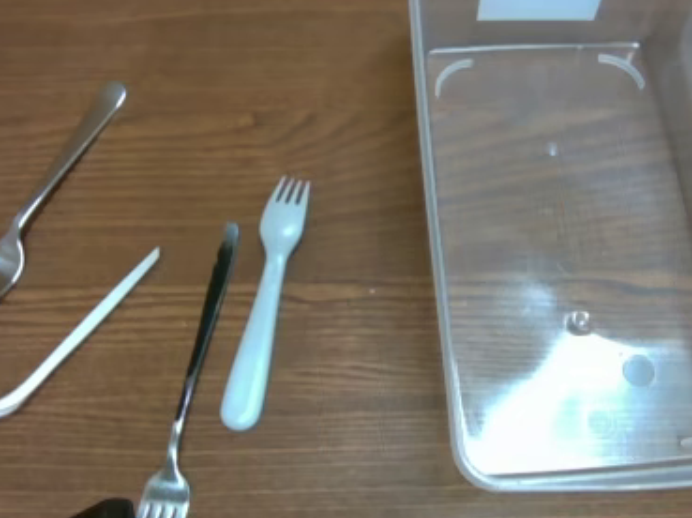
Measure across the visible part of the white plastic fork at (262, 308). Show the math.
Actual size ≈ 15.6 cm
Endpoints: (236, 428), (292, 179)
Size in the image = sqrt((292 - 236)^2 + (428 - 179)^2) = 255 px
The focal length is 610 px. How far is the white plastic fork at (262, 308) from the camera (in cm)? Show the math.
Distance from the camera = focal length * actual size / size in the image = 610 * 15.6 / 255 = 37.3 cm
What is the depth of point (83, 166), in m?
0.381
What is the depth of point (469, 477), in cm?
32.2
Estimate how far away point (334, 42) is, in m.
0.424
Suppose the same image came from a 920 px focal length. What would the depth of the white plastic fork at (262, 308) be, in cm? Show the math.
Distance from the camera = focal length * actual size / size in the image = 920 * 15.6 / 255 = 56.3 cm
